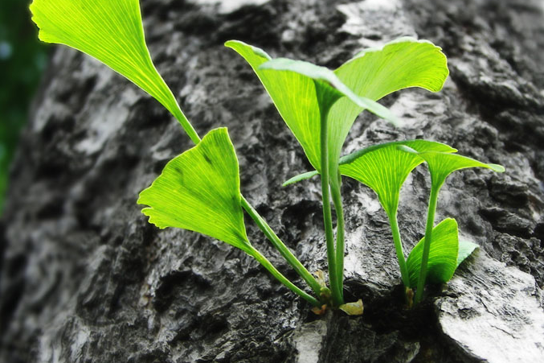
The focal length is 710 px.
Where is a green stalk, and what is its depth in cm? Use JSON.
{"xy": [329, 210], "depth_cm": 16.3}
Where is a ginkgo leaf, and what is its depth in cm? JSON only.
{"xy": [361, 84], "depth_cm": 16.0}
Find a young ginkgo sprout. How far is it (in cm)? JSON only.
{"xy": [303, 113], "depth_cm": 16.1}
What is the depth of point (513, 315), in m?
0.18
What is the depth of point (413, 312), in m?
0.18
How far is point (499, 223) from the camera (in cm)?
20.3
